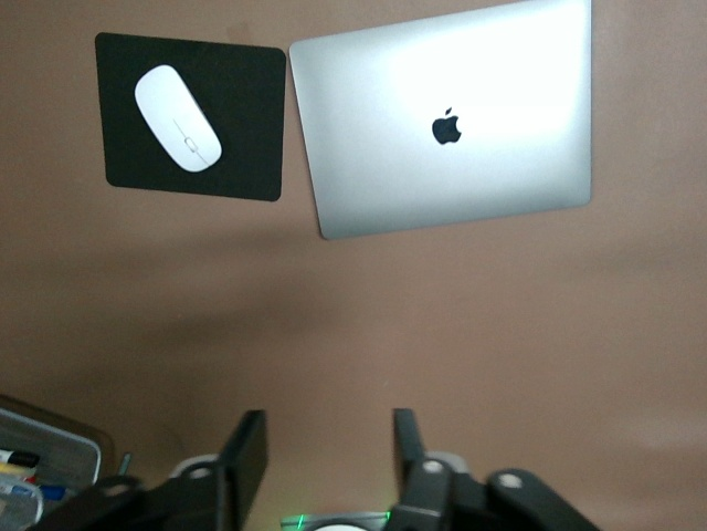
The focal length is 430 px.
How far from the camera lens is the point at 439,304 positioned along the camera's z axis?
52.2 cm

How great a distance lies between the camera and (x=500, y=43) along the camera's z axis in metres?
0.431

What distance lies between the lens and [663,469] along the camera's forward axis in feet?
1.884

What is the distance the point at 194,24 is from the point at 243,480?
0.469 meters

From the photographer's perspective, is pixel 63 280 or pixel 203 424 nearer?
pixel 63 280

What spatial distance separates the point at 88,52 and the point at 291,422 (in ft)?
1.642

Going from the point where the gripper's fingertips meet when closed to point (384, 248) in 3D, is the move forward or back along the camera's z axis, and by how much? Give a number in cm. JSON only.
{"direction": "forward", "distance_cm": 34.1}

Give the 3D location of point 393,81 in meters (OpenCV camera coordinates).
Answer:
(0.039, -0.197, 0.446)

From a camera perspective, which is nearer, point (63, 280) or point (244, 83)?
point (244, 83)

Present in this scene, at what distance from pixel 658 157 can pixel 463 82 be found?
8.99 inches

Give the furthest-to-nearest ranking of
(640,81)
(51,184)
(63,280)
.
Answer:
(63,280) > (51,184) > (640,81)

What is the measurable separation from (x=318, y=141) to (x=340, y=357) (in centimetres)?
26.7

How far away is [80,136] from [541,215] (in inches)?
21.00

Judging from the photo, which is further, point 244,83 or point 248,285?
point 248,285

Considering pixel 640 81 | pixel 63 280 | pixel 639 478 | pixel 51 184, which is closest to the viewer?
pixel 640 81

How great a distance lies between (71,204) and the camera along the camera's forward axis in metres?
0.509

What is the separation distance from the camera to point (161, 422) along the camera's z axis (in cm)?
59.5

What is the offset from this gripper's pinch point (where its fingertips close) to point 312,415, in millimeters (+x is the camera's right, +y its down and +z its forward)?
(-50, 134, 414)

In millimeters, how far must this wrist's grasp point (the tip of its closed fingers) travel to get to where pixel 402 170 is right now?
358

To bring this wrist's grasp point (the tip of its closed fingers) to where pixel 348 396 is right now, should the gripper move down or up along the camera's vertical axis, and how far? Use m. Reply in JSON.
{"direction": "down", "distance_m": 0.105}

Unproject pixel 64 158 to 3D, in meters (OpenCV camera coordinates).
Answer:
(-0.340, -0.129, 0.493)

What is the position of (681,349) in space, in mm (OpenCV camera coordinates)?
(399, 97, 522)

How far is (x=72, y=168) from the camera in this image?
1.626 ft

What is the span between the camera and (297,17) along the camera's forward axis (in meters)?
0.438

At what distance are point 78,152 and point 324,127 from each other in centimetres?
28.7

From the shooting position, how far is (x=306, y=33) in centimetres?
44.2

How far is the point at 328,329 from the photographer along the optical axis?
1.768ft
